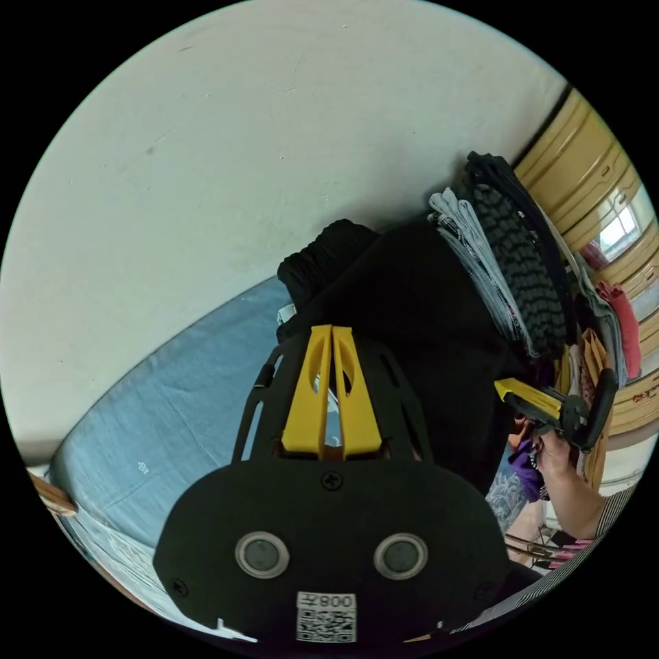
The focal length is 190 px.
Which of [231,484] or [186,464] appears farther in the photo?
[186,464]

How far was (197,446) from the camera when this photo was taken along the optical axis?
35.4 centimetres

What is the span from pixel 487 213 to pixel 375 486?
19.82 inches

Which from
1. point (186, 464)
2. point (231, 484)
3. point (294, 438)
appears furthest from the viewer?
point (186, 464)

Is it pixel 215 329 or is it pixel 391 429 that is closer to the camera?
pixel 391 429

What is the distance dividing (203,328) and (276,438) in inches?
18.68

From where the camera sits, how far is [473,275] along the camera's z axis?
1.264ft

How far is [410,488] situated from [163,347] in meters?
0.574

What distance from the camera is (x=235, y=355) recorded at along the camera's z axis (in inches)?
17.04

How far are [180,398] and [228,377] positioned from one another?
0.469 feet

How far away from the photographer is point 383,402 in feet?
0.252

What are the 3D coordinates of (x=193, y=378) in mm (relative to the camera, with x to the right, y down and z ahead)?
(-341, 102, 392)

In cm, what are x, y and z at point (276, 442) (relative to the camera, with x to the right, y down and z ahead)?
(-2.0, 3.8, 6.3)

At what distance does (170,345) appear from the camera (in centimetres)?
39.0

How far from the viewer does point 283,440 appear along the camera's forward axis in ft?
0.209

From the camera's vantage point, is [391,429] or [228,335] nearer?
[391,429]

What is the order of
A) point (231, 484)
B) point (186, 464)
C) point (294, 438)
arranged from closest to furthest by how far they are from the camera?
point (231, 484) → point (294, 438) → point (186, 464)

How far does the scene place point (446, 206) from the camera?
0.364m

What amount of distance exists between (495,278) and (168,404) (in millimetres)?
858

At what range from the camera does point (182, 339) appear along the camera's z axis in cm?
40.3

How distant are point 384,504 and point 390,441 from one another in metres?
0.025

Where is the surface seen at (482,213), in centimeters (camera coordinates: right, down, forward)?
(32.8, -27.0, 29.5)

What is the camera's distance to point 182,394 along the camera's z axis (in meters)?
0.375
